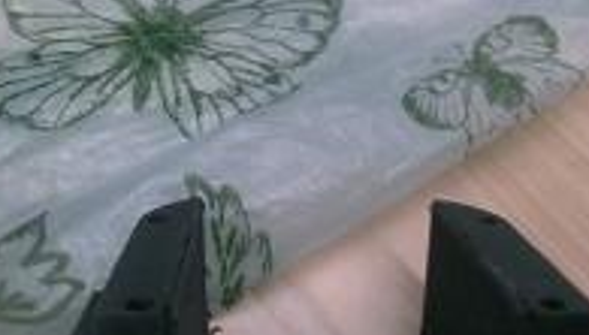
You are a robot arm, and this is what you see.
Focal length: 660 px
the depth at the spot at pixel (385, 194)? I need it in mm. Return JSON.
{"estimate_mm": 123}
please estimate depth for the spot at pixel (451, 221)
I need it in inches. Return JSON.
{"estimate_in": 3.5}
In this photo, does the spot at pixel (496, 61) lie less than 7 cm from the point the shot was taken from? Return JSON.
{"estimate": false}
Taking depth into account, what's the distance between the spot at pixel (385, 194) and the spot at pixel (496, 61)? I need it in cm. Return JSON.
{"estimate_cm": 4.5}
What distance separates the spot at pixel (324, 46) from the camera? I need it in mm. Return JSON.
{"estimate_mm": 143}
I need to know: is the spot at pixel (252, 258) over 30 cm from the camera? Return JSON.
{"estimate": false}
